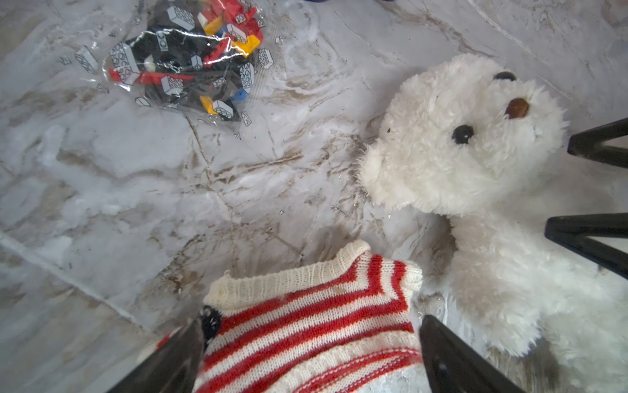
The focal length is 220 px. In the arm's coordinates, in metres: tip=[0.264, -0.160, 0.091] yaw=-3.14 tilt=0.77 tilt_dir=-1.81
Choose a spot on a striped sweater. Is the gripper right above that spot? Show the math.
Striped sweater: at (315, 329)
Where the gripper would land: (286, 311)
Offset right in the picture ≈ 0.020 m
Offset up in the picture ≈ -0.011 m
Picture right, in the arm's axes = (cos(yaw), sin(yaw)) = (cos(-3.14), sin(-3.14)) = (-1.000, -0.002)
Picture up, in the arm's axes = (-sin(yaw), cos(yaw)) = (0.002, -1.000)
Move = offset right · picture right + offset up · picture up = 0.020 · (-1.000, -0.002) + (-0.011) · (0.002, -1.000) = (-0.020, 0.011) m
Goal = tip + move = (0.264, -0.160) + (-0.020, 0.011) = (0.244, -0.149) m
Length of the move = √((-0.020)² + 0.011²) = 0.023 m
Lined up (within 0.02 m)? 0.023 ≥ 0.02, so no
